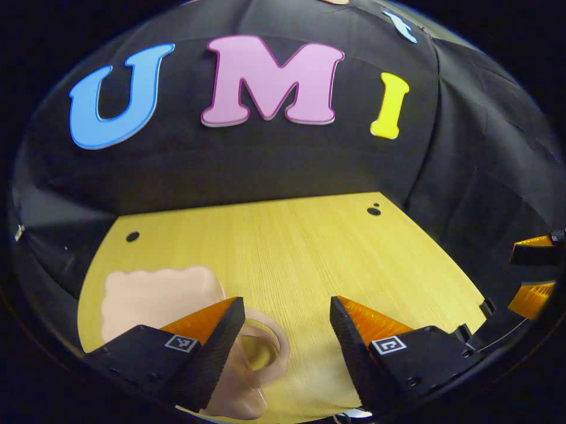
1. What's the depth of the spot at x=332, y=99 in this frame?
41.6 cm
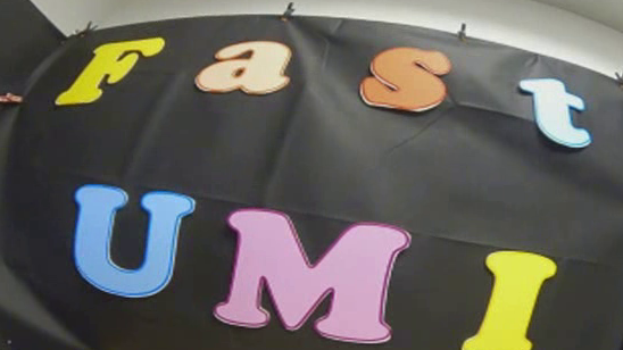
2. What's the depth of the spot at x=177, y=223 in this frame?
75.7 cm
